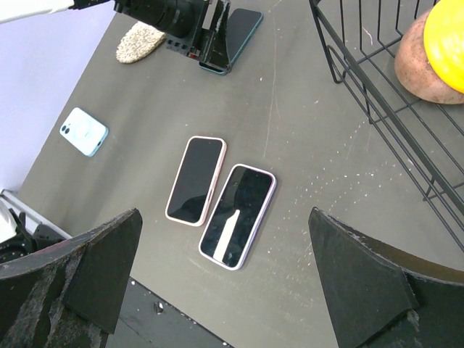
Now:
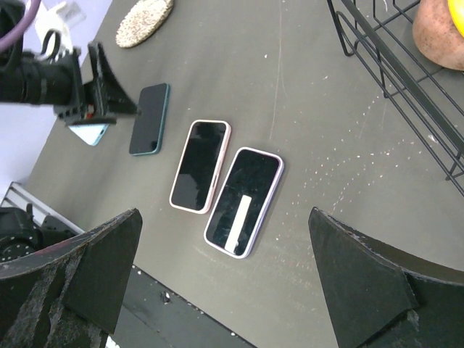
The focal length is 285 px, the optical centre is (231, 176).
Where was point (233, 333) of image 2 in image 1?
[224, 342]
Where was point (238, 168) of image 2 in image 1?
[233, 183]
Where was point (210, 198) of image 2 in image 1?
[205, 211]
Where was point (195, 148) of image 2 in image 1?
[191, 163]
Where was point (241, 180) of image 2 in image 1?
[236, 195]
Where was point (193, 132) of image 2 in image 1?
[190, 147]
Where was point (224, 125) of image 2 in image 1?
[220, 142]
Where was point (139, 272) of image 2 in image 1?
[133, 283]
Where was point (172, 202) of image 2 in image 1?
[168, 214]
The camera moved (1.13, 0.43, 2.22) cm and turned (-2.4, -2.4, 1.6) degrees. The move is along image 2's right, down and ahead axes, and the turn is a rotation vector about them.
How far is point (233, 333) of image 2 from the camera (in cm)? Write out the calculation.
Same point in image 1: (224, 342)
Lens distortion: small
Corrected for the turn = (224, 342) rotated by (2.4, 2.4, -1.6) degrees = (240, 326)
Disparity in x = 240 - 233 = 7 px, too small to triangulate
Depth ≈ 37.0 cm
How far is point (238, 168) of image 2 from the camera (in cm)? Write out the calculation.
Same point in image 1: (233, 183)
Lens distortion: small
Corrected for the turn = (233, 183) rotated by (2.4, 2.4, -1.6) degrees = (245, 171)
Disparity in x = 245 - 238 = 7 px, too small to triangulate
Depth ≈ 41.9 cm
